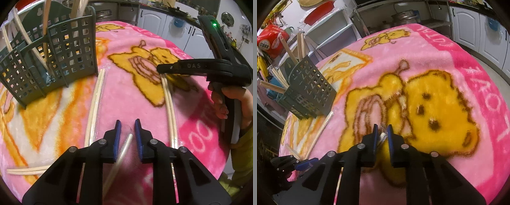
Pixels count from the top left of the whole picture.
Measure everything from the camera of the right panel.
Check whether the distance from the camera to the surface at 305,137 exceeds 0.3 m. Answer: No
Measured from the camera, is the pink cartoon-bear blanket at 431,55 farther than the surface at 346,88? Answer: No
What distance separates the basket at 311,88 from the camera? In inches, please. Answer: Roughly 5.8 in from the viewpoint.
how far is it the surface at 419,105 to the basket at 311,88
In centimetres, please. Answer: The distance is about 19.2 cm.
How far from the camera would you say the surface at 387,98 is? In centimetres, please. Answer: Approximately 15.4 cm.
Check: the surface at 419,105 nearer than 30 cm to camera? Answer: Yes
